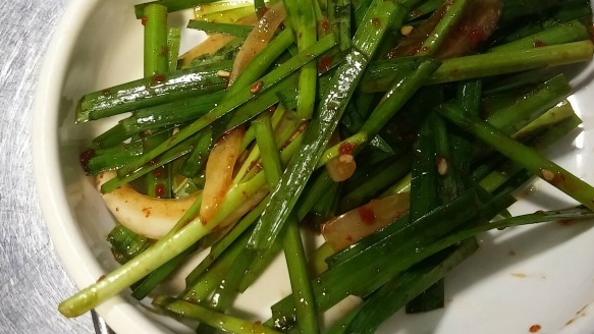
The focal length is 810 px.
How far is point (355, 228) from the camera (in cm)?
15.9
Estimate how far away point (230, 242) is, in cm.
16.1
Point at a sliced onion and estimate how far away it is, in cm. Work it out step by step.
Location: (462, 30)
Edge pixels: (389, 58), (500, 4)
Span in pixels = sqrt((500 - 389)^2 + (58 - 4)^2) = 123 px
Actual span: about 2.6 cm
Distance from the camera = focal length * actual span / span in pixels = 810 * 2.6 / 123 = 17.1 cm
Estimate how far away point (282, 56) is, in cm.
16.8
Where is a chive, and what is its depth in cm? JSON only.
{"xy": [324, 122], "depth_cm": 15.8}
